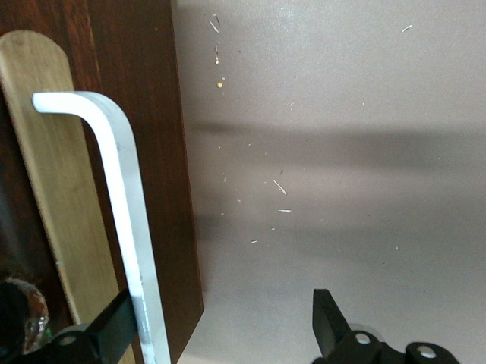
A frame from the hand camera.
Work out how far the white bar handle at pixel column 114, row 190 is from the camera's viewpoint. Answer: about 4.8 inches
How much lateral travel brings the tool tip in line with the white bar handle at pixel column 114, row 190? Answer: left 1.7 inches
